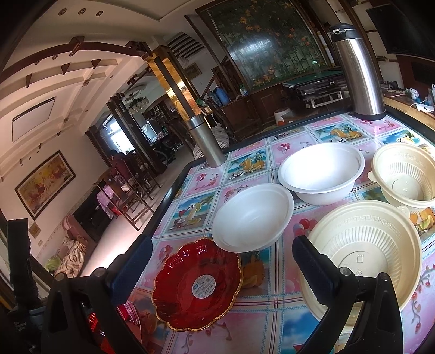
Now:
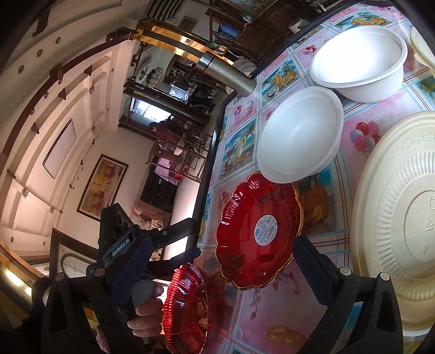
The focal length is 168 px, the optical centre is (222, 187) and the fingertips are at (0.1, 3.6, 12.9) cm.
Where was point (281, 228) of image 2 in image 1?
[218, 288]
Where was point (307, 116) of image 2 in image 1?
[262, 205]
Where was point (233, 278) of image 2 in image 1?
[169, 319]
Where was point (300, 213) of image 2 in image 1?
[240, 277]
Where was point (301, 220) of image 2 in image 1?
[240, 282]
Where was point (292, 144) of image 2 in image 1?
[243, 224]
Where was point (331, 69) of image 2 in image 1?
[295, 173]
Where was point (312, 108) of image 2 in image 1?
[268, 200]
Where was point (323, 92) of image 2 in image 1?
[281, 190]
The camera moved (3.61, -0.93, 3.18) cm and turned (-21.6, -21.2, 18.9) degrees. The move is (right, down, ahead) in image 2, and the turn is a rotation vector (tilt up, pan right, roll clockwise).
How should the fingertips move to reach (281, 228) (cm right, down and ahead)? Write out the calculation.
In image 1: (218, 288)
Lens distortion: too large to triangulate
Depth by eye: about 18.8 cm
Right of the camera: about 7.1 cm
Down from the camera: about 4.9 cm
Offset = (right, down, depth) - fingertips = (7.1, 4.9, 18.8) - (0.1, 3.6, 12.9) = (7.0, 1.3, 5.9) cm
Between the fingers? no
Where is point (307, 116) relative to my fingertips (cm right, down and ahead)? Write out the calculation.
In image 1: (262, 205)
Lens distortion: too large to triangulate
Depth by eye: about 17.5 cm
Right of the camera: about 10.6 cm
Down from the camera: about -8.8 cm
Offset = (right, down, depth) - fingertips = (10.6, -8.8, 17.5) - (0.1, 3.6, 12.9) = (10.5, -12.4, 4.6) cm
Between the fingers? no
